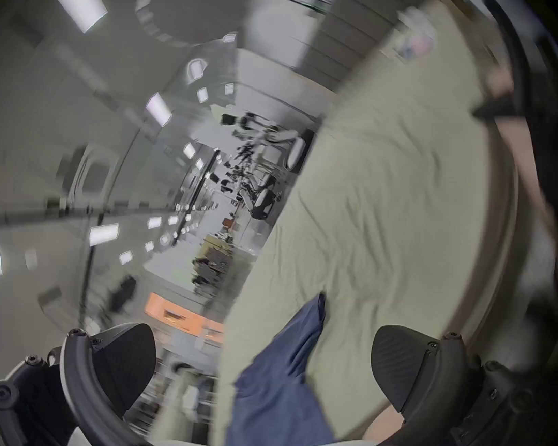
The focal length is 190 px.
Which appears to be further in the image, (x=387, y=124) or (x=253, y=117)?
(x=253, y=117)

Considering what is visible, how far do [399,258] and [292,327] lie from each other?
0.32 m

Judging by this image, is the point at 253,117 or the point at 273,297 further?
the point at 253,117

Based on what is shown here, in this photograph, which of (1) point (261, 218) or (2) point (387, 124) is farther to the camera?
(1) point (261, 218)

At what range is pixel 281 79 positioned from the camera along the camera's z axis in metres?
2.71

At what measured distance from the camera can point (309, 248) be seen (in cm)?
66.2

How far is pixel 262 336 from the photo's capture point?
59.7 cm

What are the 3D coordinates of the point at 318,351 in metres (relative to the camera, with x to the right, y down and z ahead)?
(0.091, 0.273, 0.351)

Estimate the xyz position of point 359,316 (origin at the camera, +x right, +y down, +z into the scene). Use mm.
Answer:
(157, 174, 321)

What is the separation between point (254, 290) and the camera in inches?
36.98

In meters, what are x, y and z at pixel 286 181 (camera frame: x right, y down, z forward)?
(0.170, -0.879, 4.019)

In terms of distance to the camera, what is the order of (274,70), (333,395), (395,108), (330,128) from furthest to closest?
(274,70), (330,128), (395,108), (333,395)

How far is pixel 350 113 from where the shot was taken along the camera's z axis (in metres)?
0.90

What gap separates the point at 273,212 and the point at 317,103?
7.358 ft

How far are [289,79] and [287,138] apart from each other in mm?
1077

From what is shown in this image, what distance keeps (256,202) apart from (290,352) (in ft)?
12.88

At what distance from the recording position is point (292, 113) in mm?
3651

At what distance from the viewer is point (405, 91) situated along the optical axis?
481mm

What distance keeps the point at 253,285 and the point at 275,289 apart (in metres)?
0.31

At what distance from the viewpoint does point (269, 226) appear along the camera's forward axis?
144.12 inches

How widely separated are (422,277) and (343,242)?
26.1 cm

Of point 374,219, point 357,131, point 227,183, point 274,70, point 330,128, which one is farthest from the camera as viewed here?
point 227,183
